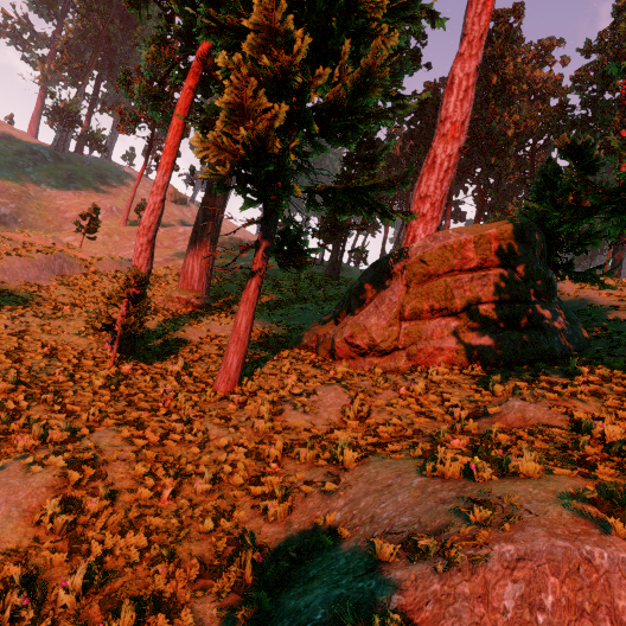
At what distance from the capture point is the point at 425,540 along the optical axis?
12.5ft

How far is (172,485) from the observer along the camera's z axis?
6961 millimetres

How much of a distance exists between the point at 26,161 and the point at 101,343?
192 ft

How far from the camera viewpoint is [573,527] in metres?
3.53

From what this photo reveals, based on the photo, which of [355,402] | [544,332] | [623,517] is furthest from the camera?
[544,332]

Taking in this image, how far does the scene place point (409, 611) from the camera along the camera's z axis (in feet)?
11.1

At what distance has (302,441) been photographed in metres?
8.31

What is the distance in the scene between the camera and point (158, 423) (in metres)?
8.98

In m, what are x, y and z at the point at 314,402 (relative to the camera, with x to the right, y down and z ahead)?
(0.08, 2.33, 9.97)

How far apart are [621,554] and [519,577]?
0.89 metres

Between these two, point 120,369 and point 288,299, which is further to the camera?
point 288,299

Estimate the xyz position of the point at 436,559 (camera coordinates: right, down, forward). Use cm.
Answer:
(121, 238, 366)

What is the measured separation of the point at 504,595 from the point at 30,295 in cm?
2324

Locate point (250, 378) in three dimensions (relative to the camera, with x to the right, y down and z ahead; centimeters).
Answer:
(-212, 229, 1344)

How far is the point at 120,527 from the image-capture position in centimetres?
607

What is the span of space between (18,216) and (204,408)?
4994 centimetres

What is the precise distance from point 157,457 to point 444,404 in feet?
22.5

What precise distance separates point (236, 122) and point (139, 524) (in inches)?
364

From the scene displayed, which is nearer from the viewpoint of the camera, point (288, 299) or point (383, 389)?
point (383, 389)

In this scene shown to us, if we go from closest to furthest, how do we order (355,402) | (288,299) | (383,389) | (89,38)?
1. (355,402)
2. (383,389)
3. (288,299)
4. (89,38)

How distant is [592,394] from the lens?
28.1ft

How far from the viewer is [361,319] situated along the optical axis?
46.9 feet

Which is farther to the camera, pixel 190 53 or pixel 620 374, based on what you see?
pixel 190 53
